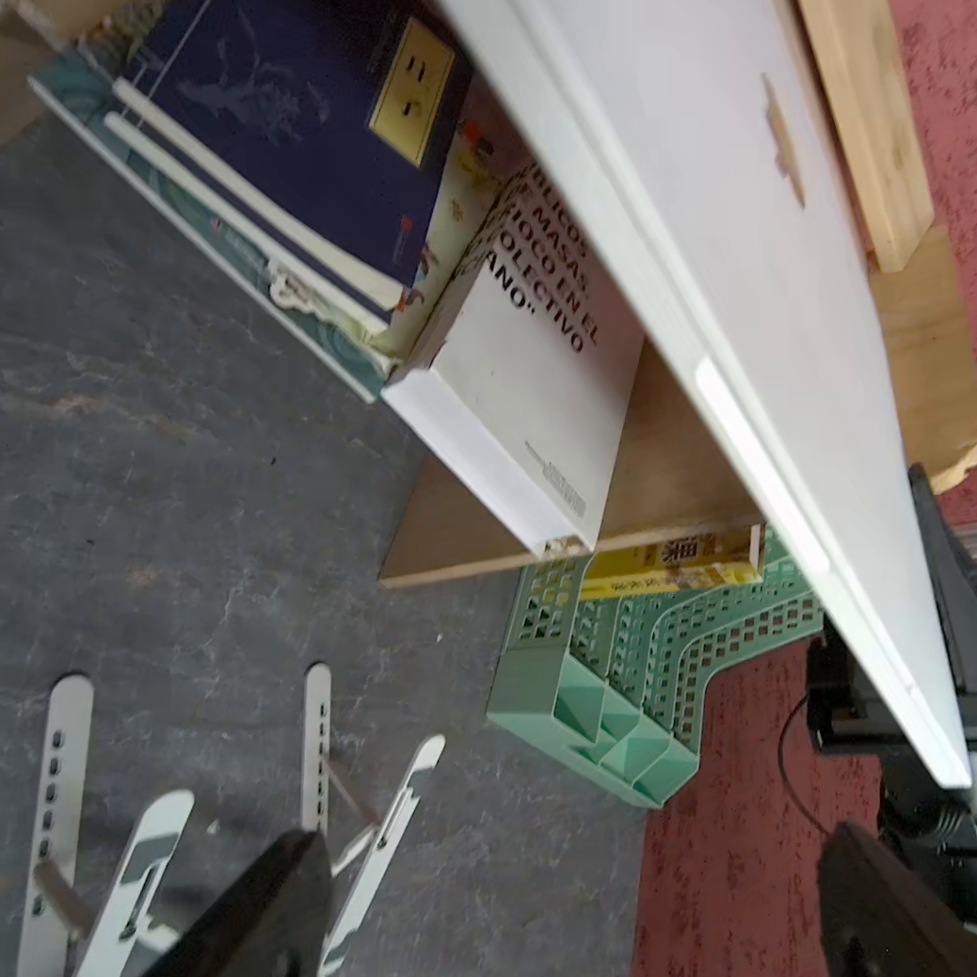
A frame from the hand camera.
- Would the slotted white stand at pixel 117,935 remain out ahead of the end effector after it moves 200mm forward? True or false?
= False.
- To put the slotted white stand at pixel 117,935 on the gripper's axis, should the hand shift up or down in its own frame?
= down
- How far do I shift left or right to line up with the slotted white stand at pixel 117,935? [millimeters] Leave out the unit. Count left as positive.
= 220
